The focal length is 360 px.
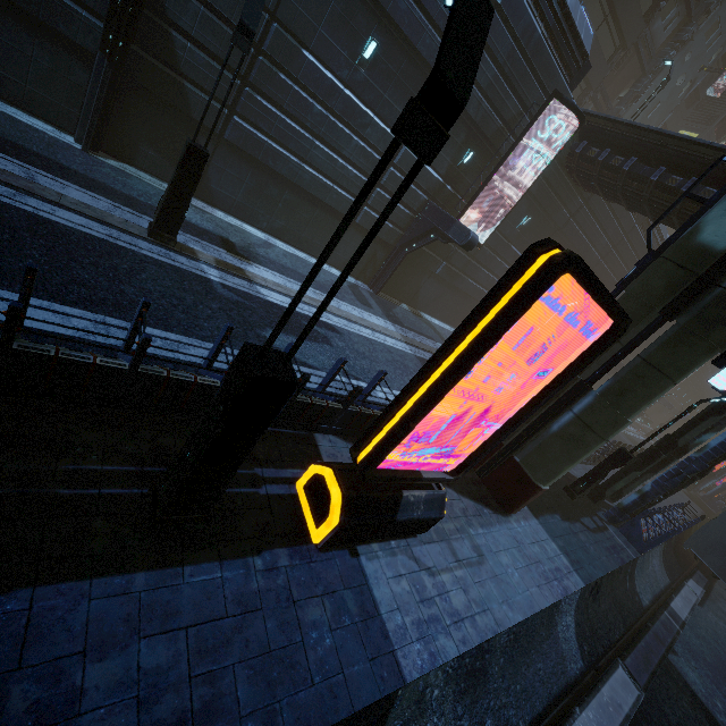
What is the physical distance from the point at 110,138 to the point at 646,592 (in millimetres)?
23711

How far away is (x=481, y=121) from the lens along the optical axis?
603 inches

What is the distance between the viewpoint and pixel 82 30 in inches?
373

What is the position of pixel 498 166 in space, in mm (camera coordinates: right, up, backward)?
(6179, 8972, -16547)

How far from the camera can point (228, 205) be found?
1385 cm

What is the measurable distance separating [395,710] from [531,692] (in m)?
3.94

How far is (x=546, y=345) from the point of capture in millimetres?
29359

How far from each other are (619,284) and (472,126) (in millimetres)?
10880

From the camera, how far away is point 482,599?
643cm

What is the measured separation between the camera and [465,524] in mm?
7852

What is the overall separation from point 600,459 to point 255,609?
19782mm

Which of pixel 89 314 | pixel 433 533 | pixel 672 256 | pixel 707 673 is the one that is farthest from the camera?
pixel 707 673

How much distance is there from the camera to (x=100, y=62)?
9.79 meters

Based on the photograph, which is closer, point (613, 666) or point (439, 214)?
point (613, 666)

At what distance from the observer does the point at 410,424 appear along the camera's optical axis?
4.38 metres

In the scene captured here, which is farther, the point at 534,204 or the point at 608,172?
the point at 534,204

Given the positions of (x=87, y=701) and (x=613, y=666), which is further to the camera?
(x=613, y=666)

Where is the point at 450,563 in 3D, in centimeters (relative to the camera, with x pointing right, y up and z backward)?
(161, -366, -664)

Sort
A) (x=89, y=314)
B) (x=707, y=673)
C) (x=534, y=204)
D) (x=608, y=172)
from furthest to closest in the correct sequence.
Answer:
1. (x=534, y=204)
2. (x=608, y=172)
3. (x=707, y=673)
4. (x=89, y=314)

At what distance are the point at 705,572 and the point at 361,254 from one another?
24446mm

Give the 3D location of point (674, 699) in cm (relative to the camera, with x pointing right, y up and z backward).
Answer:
(816, -881, -951)

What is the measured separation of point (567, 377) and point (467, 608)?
4.15 meters

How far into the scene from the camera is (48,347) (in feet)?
13.8
